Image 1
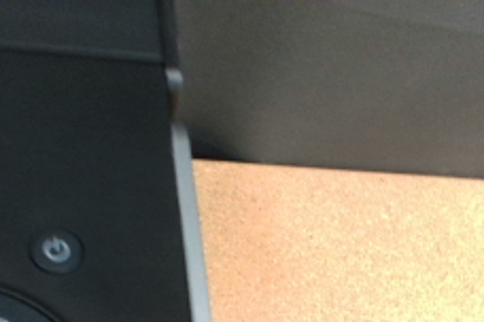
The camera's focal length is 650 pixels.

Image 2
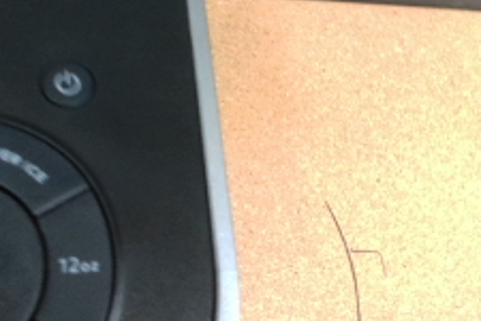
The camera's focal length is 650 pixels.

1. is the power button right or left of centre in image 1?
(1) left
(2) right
1
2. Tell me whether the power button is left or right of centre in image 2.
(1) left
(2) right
1
